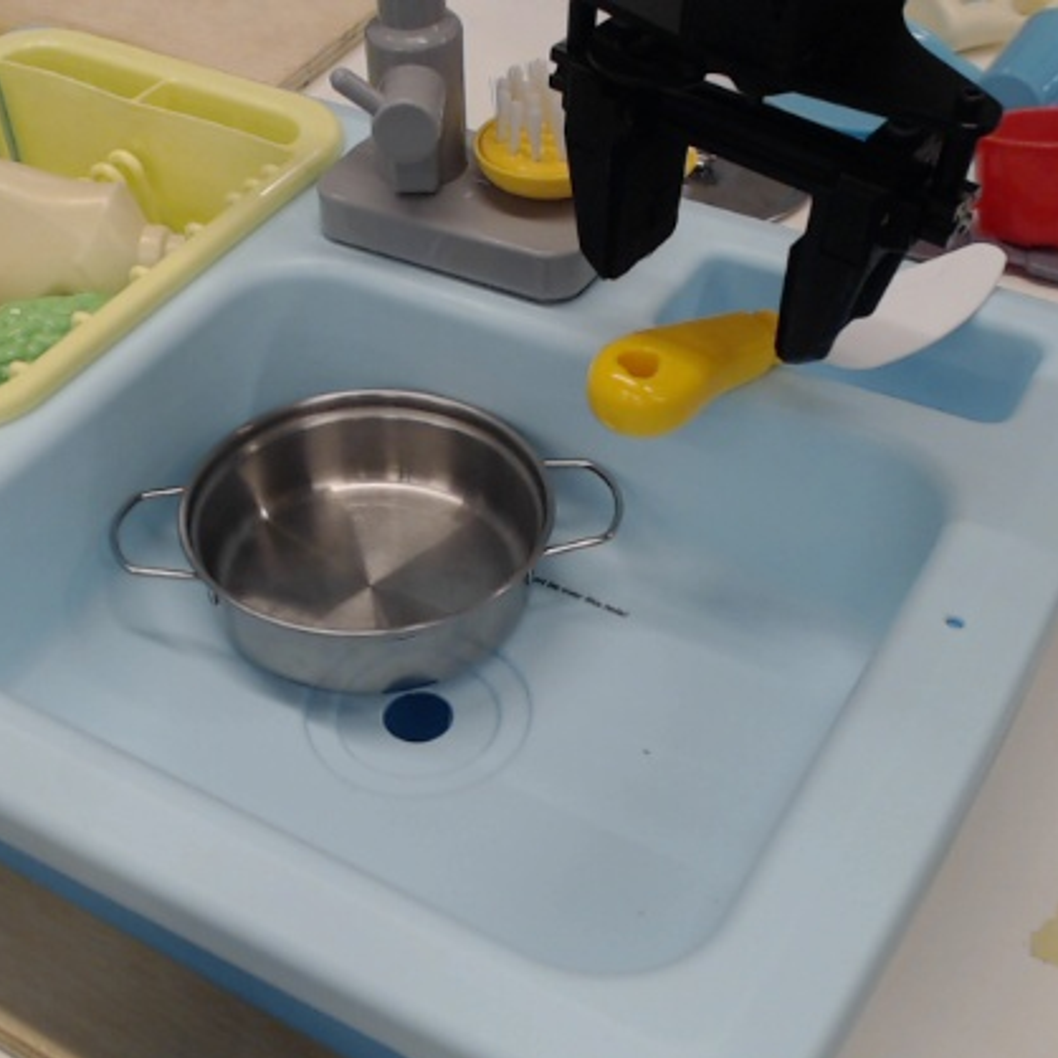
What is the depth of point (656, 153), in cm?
35.7
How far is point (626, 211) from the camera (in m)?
0.360
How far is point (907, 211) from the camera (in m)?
0.311
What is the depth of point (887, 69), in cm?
30.3
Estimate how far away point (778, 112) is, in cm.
32.7
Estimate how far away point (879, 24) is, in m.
0.314
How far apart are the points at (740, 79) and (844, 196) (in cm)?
3.1
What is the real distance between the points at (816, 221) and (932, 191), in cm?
2.3
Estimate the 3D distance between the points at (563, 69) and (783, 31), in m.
0.065
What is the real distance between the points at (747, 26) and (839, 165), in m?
0.035
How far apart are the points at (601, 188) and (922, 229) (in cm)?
7.5
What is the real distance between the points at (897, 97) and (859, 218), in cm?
2.4
